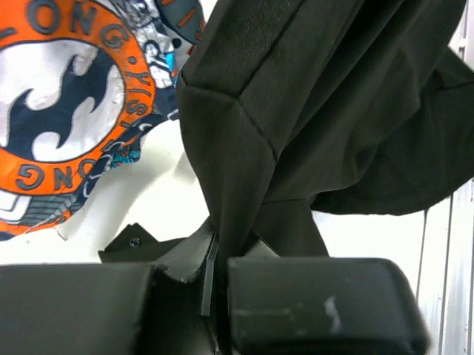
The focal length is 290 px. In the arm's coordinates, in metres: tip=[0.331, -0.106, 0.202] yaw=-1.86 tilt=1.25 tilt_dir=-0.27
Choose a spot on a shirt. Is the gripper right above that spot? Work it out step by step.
Shirt: at (244, 185)
Going straight down, the gripper lands at: (243, 257)
Offset right in the image: about 0.011 m
Offset up in the image: about -0.002 m
Image right, in the arm's axes = (cos(yaw), sin(yaw)) = (cos(-1.86), sin(-1.86)) = (-0.285, -0.958)
Image up, in the arm's axes = (-sin(yaw), cos(yaw)) = (0.958, -0.285)
Move = offset right * image right + offset up * image up = 0.011 * (-0.285, -0.958) + (-0.002) * (0.958, -0.285) = (-0.005, -0.010) m
New position = tip + move = (0.331, -0.106) + (-0.005, -0.010) = (0.326, -0.116) m
Length of the move = sqrt((-0.005)^2 + (-0.010)^2) = 0.011 m
Lined up (within 0.02 m)? 0.011 < 0.02, so yes
